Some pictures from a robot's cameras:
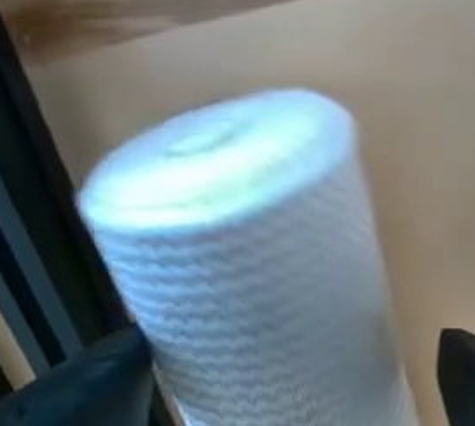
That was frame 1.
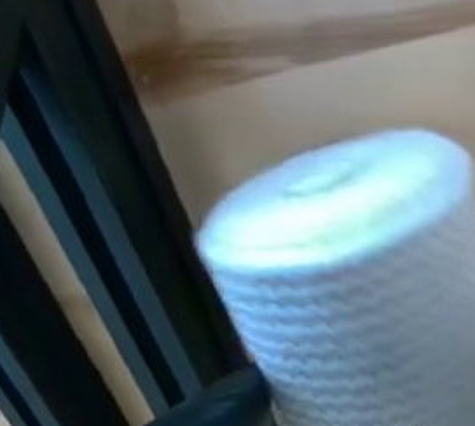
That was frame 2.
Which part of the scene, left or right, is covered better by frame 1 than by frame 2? Right.
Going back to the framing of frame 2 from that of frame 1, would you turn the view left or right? Left.
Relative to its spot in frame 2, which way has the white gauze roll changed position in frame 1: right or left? Left.
